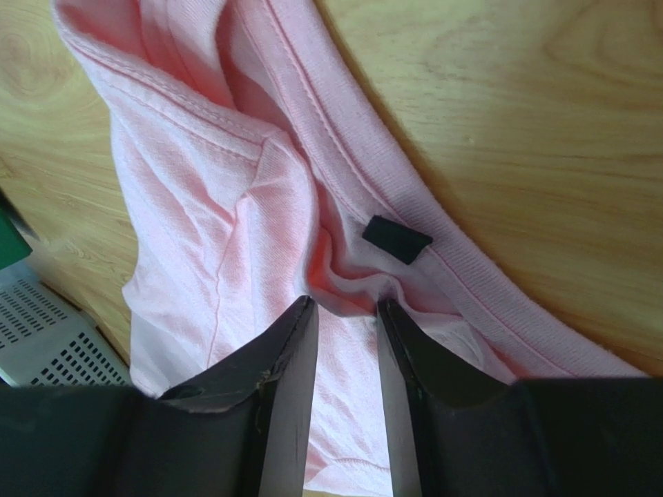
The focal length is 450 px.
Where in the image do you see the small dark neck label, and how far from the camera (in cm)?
(396, 239), 11.7 cm

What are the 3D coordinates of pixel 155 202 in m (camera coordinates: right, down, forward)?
(-0.071, -0.019, 0.181)

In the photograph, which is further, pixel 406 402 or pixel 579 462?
pixel 406 402

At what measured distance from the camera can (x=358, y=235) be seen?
0.127 m

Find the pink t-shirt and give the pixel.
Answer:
[222, 206]

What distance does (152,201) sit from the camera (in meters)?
0.181

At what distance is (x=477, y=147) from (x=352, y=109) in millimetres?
32

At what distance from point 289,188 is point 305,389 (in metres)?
0.056

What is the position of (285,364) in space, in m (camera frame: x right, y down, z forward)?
(-0.009, 0.022, 0.085)

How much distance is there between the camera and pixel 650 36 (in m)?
0.066

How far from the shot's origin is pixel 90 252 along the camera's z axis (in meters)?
0.374

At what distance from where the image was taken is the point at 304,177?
0.125 m

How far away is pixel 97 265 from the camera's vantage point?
387 millimetres

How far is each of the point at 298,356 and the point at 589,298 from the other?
0.069m

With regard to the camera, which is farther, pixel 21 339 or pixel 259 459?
pixel 21 339

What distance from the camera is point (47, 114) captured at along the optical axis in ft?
0.804

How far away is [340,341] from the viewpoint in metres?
0.162

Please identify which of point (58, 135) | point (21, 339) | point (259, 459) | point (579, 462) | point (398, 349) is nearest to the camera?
point (579, 462)
